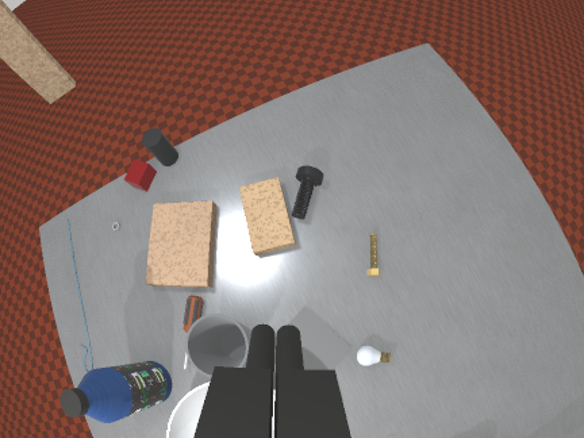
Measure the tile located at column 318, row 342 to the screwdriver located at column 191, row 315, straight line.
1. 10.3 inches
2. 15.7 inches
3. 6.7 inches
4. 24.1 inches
3.

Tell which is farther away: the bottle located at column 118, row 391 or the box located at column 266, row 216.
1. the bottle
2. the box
2.

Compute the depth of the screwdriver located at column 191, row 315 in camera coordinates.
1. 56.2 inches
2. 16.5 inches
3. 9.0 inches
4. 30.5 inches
2.

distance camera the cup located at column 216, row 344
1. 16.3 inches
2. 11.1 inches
1.

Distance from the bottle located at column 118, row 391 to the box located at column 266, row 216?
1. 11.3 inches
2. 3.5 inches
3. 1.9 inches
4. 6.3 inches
1.

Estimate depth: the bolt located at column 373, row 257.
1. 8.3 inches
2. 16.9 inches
2.

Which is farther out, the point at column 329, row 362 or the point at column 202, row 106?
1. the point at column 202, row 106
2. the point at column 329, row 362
1.

